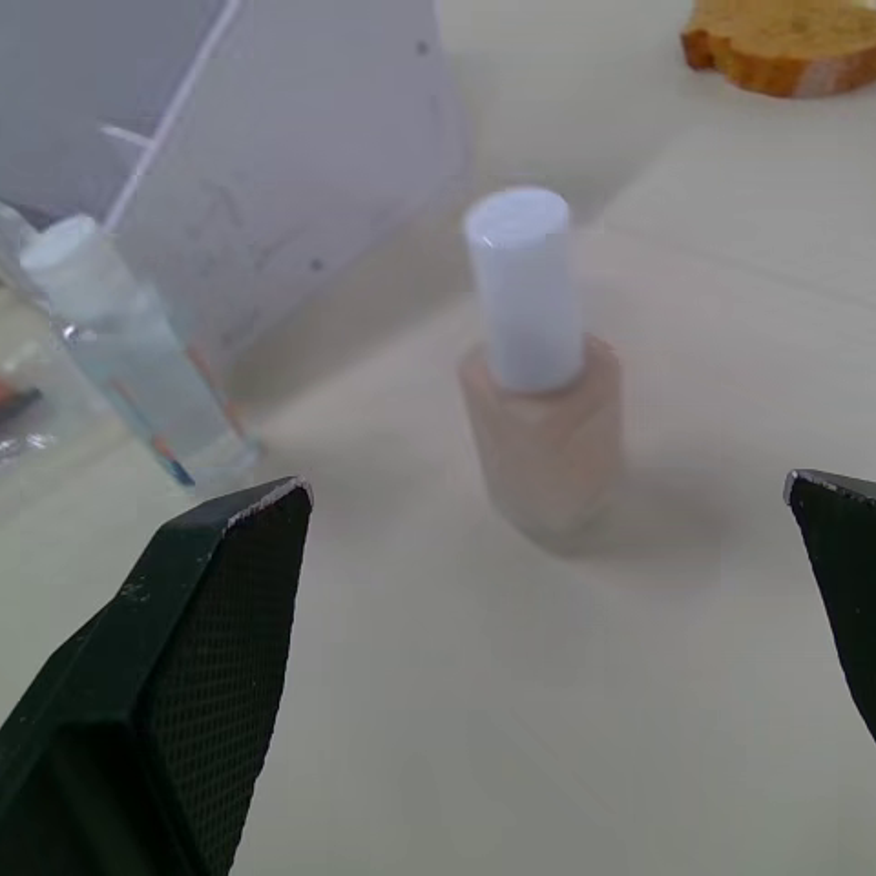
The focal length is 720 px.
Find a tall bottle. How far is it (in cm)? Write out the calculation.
Pixel: (119, 338)
Opposite edges: (96, 386), (176, 333)
Apparent span = √((176 - 96)² + (386 - 333)²) = 96 px
Real span ≈ 2.8 cm
Distance = focal length × real span / apparent span = 720 × 2.8 / 96 = 21.0 cm
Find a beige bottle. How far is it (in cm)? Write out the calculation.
Pixel: (542, 384)
Opposite edges: (463, 384), (608, 348)
Apparent span = √((608 - 463)² + (384 - 348)²) = 149 px
Real span ≈ 3.9 cm
Distance = focal length × real span / apparent span = 720 × 3.9 / 149 = 18.8 cm
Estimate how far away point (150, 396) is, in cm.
21.5
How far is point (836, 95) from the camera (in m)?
0.358
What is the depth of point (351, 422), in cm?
26.5
